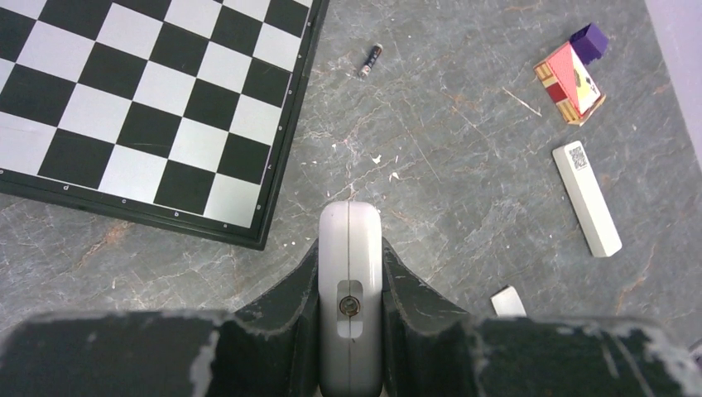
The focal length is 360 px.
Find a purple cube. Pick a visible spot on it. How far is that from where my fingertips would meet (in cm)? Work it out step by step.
Where the fingertips would meet: at (351, 244), depth ≈ 14.9 cm
Purple cube: at (589, 40), depth ≈ 48.5 cm
Forward = object depth - fingertip depth = 48.5 - 14.9 = 33.6 cm
Right of the fingertips ≈ 32.0 cm
Down from the fingertips ≈ -23.7 cm
Distance = √(forward² + right² + down²) = √(33.6² + 32.0² + (-23.7)²) = 52.1 cm
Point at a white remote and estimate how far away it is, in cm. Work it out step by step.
Position in the image: (351, 239)
Edge pixels: (319, 298), (381, 298)
Apparent span = 381 - 319 = 62 px
True span ≈ 1.6 cm
Distance from the camera = focal length · true span / apparent span = 360 · 1.6 / 62 = 9.3 cm
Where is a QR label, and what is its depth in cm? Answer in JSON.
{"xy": [578, 157], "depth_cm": 44.9}
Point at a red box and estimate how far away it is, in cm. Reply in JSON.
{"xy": [569, 82], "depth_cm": 46.9}
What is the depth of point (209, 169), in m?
0.278
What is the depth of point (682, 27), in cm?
61.0
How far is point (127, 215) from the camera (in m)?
0.251
